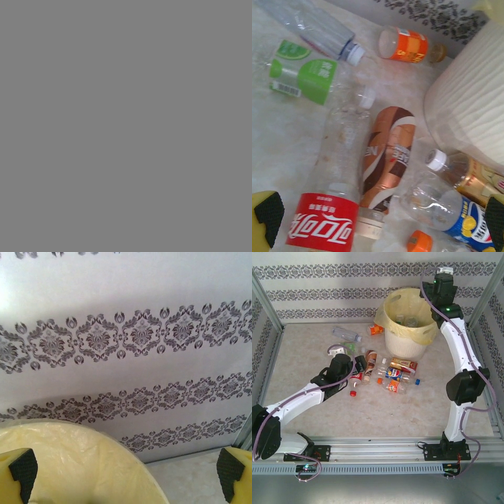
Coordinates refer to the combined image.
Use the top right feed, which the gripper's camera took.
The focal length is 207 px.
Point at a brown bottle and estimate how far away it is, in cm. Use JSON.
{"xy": [388, 157], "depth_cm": 25.0}
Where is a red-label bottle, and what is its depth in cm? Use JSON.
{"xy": [322, 225], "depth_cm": 18.1}
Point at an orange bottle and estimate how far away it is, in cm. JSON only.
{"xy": [403, 44], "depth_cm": 36.9}
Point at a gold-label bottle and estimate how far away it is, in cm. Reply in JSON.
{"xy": [480, 181], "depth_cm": 28.6}
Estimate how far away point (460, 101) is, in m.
0.307
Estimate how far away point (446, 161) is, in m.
0.297
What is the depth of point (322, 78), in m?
0.258
